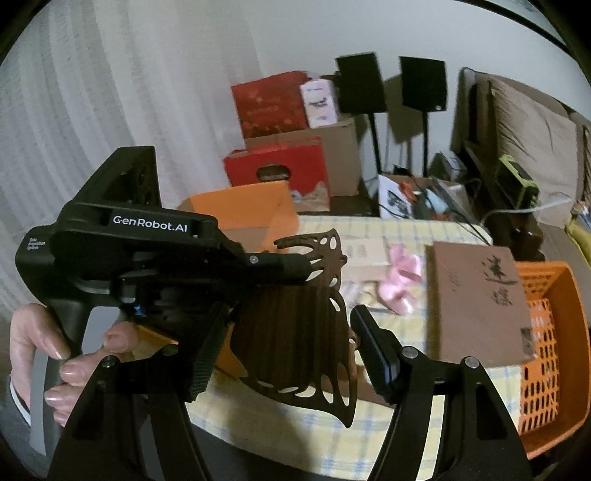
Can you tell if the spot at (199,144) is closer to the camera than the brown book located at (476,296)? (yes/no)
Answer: No
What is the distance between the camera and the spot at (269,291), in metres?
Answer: 0.132m
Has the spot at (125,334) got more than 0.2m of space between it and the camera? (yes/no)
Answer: No
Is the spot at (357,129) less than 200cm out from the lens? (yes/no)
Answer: Yes
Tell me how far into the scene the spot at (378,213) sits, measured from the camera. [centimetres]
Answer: 61.9cm
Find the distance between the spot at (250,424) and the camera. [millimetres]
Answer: 184mm
